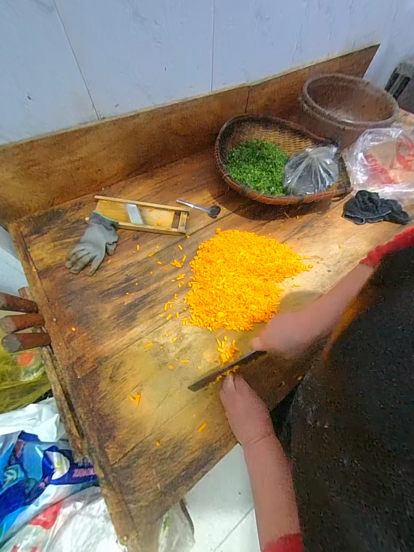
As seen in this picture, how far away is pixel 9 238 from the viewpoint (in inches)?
23.58

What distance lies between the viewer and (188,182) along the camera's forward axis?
2.547ft

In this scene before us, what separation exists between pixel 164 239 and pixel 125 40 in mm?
565

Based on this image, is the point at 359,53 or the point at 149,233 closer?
the point at 149,233

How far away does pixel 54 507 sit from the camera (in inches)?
21.85

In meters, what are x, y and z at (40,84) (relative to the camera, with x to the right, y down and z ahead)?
(-0.383, -0.439, 0.468)

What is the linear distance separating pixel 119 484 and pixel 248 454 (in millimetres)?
231

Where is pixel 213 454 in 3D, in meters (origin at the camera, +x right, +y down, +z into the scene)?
(0.011, 0.326, 0.372)

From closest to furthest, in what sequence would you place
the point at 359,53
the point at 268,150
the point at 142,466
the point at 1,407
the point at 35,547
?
the point at 142,466 < the point at 35,547 < the point at 1,407 < the point at 268,150 < the point at 359,53

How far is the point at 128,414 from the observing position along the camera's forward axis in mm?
394

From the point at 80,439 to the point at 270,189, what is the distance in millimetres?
858

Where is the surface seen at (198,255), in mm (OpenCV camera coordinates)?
(-27, -61, 608)

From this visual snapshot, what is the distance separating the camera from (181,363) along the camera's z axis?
0.45 m

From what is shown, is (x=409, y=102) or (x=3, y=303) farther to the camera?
(x=409, y=102)

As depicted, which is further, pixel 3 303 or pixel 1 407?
pixel 1 407

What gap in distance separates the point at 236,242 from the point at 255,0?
652 millimetres

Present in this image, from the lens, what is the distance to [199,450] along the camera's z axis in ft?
1.23

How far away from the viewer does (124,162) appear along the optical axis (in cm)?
67.8

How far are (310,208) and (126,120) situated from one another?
672mm

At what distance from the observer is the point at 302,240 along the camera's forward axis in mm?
664

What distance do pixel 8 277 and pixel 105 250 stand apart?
310mm

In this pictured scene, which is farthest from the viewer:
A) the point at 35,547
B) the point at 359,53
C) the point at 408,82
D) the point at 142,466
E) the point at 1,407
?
the point at 408,82

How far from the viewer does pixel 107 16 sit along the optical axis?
52.8 cm
